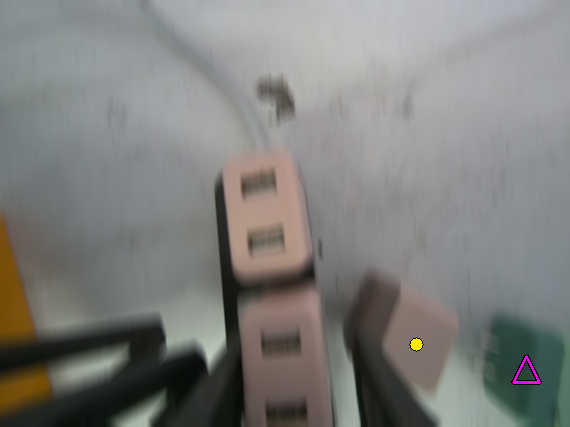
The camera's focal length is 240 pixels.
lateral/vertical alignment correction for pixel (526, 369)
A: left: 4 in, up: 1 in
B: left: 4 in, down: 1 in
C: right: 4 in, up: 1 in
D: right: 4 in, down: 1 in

D

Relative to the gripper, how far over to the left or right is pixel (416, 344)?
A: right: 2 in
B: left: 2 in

A

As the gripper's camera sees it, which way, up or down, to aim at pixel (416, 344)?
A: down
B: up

A

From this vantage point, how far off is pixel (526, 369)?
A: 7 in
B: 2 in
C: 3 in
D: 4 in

D

